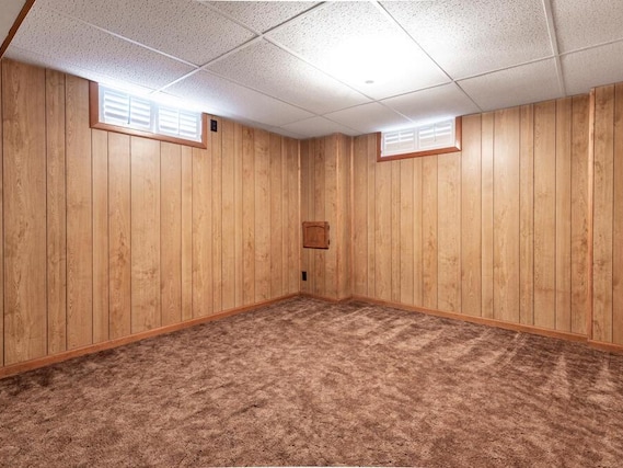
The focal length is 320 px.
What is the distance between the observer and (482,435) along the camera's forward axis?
5.48 ft

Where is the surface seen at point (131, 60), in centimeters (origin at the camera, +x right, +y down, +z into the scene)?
(-131, -126, 242)

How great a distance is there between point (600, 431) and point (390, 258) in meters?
2.75

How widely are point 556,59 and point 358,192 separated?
104 inches

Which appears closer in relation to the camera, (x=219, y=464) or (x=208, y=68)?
(x=219, y=464)

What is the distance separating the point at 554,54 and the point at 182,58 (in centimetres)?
266

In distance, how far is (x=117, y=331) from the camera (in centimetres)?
303

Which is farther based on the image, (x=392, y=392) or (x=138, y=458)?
(x=392, y=392)

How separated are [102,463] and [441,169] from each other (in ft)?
12.7

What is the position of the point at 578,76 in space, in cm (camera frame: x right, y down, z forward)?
(218, -128, 256)

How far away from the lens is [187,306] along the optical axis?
356 cm

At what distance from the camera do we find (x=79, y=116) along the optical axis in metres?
2.81

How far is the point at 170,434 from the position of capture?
1.75 meters

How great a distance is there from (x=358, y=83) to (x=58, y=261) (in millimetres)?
2891

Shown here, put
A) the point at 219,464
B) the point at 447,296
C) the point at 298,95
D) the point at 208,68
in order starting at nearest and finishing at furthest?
the point at 219,464 < the point at 208,68 < the point at 298,95 < the point at 447,296

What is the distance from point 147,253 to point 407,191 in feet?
10.0

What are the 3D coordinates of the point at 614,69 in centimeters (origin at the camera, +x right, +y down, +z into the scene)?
(236, -128, 243)

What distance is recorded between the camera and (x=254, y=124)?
13.4 feet

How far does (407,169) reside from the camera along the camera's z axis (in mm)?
4098

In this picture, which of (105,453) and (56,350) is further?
(56,350)

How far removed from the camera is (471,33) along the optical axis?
2.00 m

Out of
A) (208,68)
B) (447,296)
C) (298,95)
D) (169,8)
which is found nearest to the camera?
(169,8)

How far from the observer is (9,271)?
2495mm
